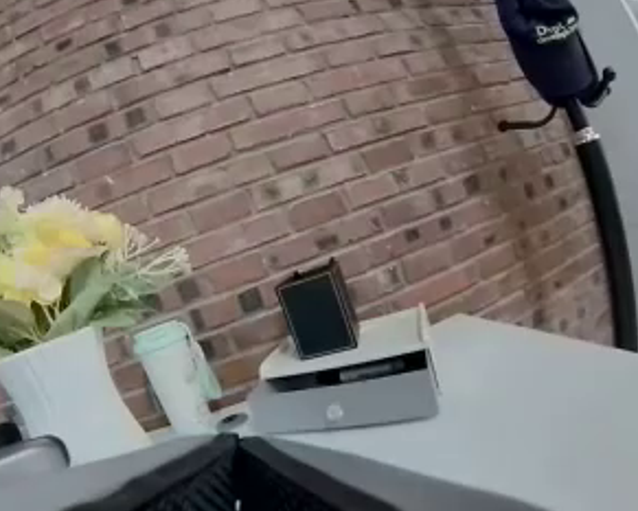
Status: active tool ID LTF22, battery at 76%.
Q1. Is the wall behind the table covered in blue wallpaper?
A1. No, the wall is made of reddish brick.

Q2. Quick one: depth of the vase at <69, 391>? (Unit: centimeters)
A2. The camera is 14.9 cm from the vase at <69, 391>.

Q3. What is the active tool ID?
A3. LTF22

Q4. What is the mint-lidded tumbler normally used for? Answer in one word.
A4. Drinking

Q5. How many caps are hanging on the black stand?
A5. One cap

